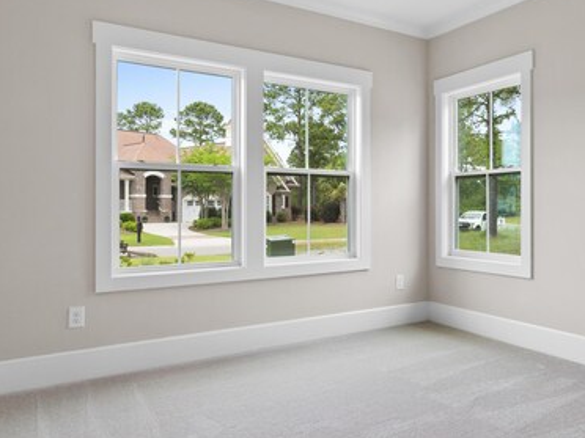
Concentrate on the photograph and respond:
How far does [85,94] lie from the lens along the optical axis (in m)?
3.55

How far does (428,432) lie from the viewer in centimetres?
251

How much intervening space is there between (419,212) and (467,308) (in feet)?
3.23

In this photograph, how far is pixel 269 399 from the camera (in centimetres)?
305

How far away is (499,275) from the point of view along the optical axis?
4076mm

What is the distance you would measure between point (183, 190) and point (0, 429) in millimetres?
1768

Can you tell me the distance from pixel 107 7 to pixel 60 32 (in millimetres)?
340

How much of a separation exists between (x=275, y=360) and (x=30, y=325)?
4.96ft

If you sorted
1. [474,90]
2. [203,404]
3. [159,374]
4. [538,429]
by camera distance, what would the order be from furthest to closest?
1. [474,90]
2. [159,374]
3. [203,404]
4. [538,429]

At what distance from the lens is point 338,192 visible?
4.56 meters

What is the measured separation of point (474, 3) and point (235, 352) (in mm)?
3306

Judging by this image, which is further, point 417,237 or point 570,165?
point 417,237

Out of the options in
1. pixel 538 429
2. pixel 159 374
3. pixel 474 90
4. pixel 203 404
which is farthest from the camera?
pixel 474 90

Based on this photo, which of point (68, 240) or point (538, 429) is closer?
point (538, 429)

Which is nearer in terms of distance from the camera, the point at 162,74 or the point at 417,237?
the point at 162,74

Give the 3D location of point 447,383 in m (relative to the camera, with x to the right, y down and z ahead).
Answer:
(0.95, 1.01, 3.16)

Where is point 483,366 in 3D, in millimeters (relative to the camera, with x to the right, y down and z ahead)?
(1283, 994, 3427)

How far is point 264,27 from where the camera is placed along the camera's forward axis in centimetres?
410

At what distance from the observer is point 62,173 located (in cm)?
350

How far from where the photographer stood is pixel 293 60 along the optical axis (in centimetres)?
418

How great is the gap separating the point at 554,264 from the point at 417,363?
123 cm

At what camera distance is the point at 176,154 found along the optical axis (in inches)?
155

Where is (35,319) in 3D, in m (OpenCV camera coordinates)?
(-1.50, 0.60, 3.45)
